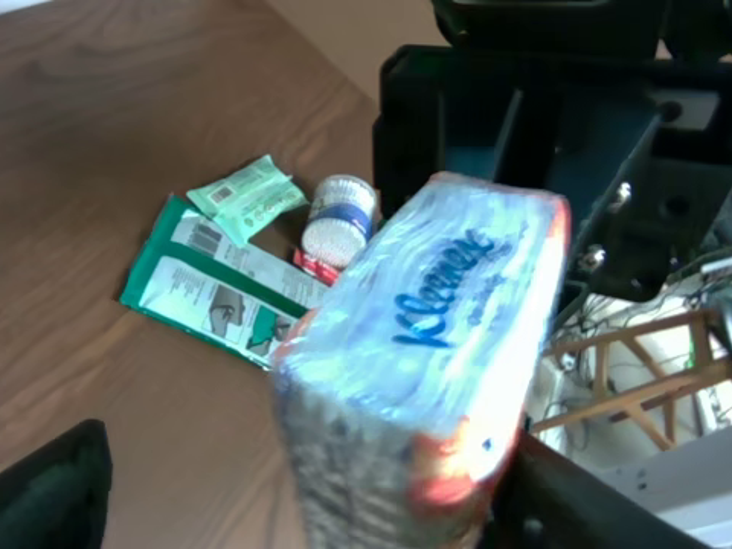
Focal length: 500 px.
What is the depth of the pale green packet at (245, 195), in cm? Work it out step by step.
Actual size: about 7.1 cm
Edge pixels: (232, 175), (265, 224)
Size in pixels = sqrt((265 - 232)^2 + (224 - 175)^2) = 59 px
Depth = focal length * actual size / size in pixels = 500 * 7.1 / 59 = 60.2 cm
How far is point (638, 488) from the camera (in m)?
0.37
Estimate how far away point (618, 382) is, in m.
1.95
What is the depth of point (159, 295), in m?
0.46
